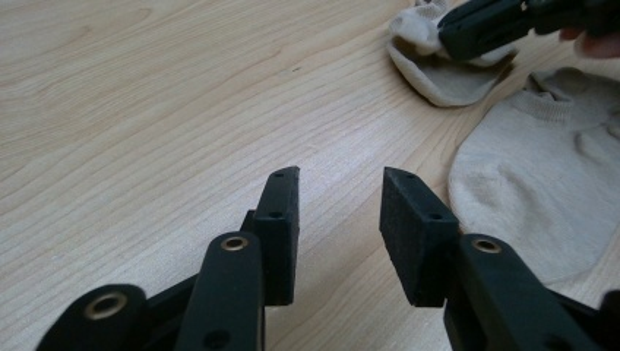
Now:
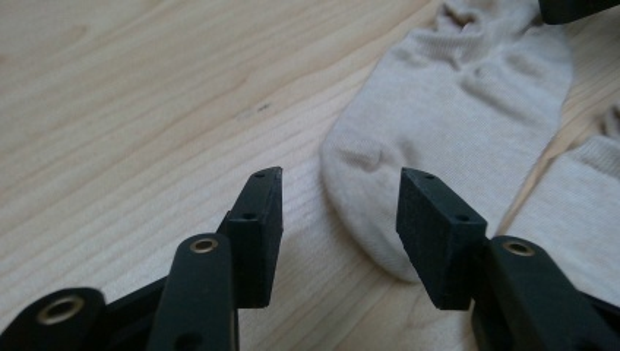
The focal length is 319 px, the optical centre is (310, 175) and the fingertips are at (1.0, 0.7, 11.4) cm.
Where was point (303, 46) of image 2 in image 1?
[320, 31]
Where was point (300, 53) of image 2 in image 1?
[318, 35]
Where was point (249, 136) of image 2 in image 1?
[288, 87]
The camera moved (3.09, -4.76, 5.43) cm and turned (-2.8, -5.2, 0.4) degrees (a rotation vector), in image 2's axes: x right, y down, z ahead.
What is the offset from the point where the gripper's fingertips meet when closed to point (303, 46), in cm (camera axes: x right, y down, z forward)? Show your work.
Match in image 1: (320, 31)
Lens distortion: small
Corrected for the turn = (320, 31) rotated by (2.8, 5.2, -0.4) degrees = (349, 11)
Parallax in x = 349 - 303 = 46 px
Pixels from centre = 349 - 310 = 39 px
Depth = (focal length * move right - pixels from centre * move ahead) / parallax = (319 * 3.09 - 39 * 5.43) / 46 = (985.71 - 211.77) / 46 = 773.94 / 46 = 16.8 cm
Right of the camera = (x - centre x) * depth / focal length = (303 - 310) * 16.8 / 319 = -0.4 cm
Down from the camera = (y - centre y) * depth / focal length = (46 - 175) * 16.8 / 319 = -6.8 cm
Offset = (right, down, depth) - fingertips = (-0.4, -6.8, 16.8) - (1.0, 0.7, 11.4) = (-1.4, -7.5, 5.4) cm
Would the fingertips close on that exact spot? no
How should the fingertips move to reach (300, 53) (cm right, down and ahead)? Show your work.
Match in image 1: (318, 35)
Lens distortion: small
Corrected for the turn = (318, 35) rotated by (2.8, 5.2, -0.4) degrees = (347, 15)
Parallax in x = 347 - 300 = 47 px
Pixels from centre = 347 - 310 = 37 px
Depth = (focal length * move right - pixels from centre * move ahead) / parallax = (319 * 3.09 - 37 * 5.43) / 47 = (985.71 - 200.91) / 47 = 784.8 / 47 = 16.7 cm
Right of the camera = (x - centre x) * depth / focal length = (300 - 310) * 16.7 / 319 = -0.5 cm
Down from the camera = (y - centre y) * depth / focal length = (53 - 175) * 16.7 / 319 = -6.4 cm
Offset = (right, down, depth) - fingertips = (-0.5, -6.4, 16.7) - (1.0, 0.7, 11.4) = (-1.5, -7.1, 5.3) cm
Would the fingertips close on that exact spot? no
